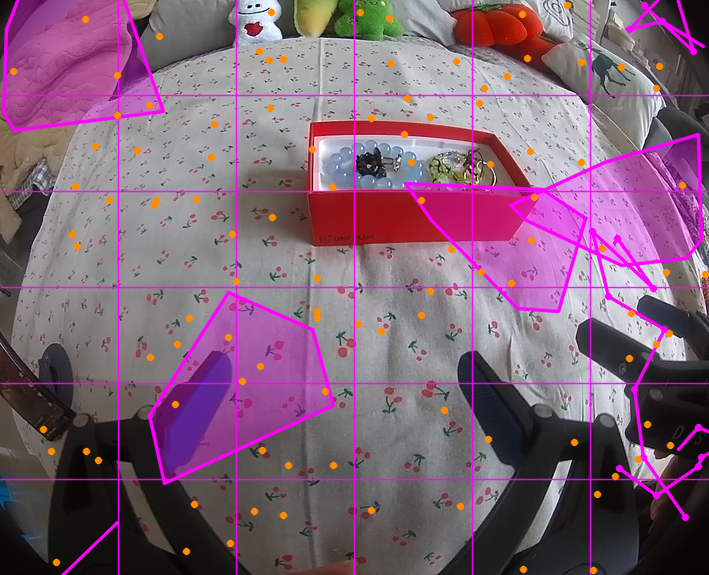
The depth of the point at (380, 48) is 34.2 centimetres.
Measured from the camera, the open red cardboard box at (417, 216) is 18.5 centimetres away.
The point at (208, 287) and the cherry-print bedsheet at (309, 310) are 7.9 centimetres apart.
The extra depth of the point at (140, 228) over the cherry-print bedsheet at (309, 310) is 2.8 centimetres.
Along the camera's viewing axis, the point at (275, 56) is 33.2 centimetres out.
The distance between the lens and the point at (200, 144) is 26.8 centimetres.
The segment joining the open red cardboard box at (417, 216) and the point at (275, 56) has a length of 39.5 centimetres.
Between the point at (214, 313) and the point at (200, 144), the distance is 22.3 centimetres.
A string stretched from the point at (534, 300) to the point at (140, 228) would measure 36.5 centimetres.
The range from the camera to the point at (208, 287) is 18.5 centimetres.
